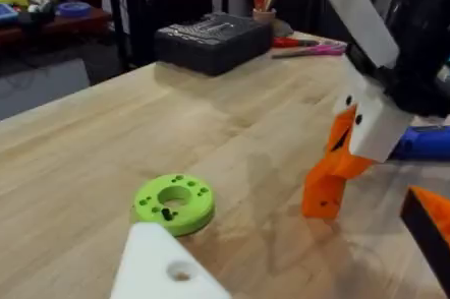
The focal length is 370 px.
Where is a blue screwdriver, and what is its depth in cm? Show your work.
Location: (431, 142)
Opposite edges: (442, 126), (442, 160)
Span in the image = 160 - 126 = 34 px
Actual span ~ 4.6 cm
Distance = focal length * actual span / span in the image = 370 * 4.6 / 34 = 50.1 cm
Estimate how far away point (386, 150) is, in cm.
32.9
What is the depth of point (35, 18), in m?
1.289
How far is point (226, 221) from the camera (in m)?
0.416
